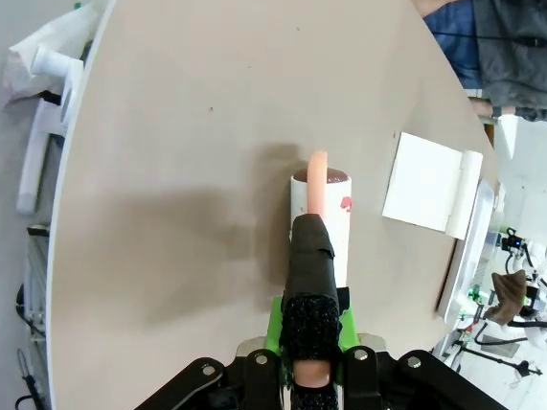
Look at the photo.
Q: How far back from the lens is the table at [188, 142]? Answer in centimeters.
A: It's roughly 19.7 centimeters from the lens.
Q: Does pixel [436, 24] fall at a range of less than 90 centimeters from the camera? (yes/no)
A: Yes.
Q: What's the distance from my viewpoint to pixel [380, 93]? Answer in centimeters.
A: That's 33.9 centimeters.
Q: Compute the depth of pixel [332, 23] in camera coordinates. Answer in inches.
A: It's about 10.4 inches away.
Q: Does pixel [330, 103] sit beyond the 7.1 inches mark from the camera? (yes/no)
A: Yes.
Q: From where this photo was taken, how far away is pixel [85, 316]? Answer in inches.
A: Approximately 6.7 inches.
